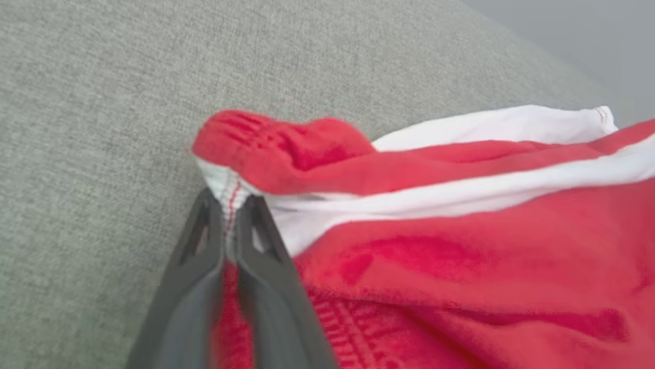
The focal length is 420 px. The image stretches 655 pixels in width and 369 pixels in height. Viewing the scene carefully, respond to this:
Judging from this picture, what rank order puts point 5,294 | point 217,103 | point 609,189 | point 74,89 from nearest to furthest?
point 5,294, point 74,89, point 217,103, point 609,189

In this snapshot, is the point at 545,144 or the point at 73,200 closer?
the point at 73,200

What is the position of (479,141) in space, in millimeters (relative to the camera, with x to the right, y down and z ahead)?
(67, -20, 206)

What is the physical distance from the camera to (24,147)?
0.101 metres

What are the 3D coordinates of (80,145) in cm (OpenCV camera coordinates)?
(-7.0, -1.1, 11.0)

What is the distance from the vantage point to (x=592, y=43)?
65.5 centimetres

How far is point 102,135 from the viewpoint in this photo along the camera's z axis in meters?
0.114

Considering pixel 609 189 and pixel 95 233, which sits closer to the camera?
pixel 95 233

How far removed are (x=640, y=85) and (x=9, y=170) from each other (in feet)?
2.761

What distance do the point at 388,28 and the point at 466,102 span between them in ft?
0.173

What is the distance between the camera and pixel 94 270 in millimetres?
100

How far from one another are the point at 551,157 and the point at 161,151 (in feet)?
0.582

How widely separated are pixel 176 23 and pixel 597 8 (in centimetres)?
63.6

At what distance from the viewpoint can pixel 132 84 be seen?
0.126 m

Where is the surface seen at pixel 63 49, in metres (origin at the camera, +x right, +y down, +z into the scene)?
(-0.082, -0.043, 0.118)

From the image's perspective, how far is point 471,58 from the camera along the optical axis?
246mm

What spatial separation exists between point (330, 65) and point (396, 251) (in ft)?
0.283

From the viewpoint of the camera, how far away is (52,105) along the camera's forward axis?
0.109 m

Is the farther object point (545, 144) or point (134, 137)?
point (545, 144)

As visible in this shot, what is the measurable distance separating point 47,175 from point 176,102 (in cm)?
4.7

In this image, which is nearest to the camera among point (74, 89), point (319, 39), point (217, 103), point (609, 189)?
point (74, 89)

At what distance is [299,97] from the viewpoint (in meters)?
0.161

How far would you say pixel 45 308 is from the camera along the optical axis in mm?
91
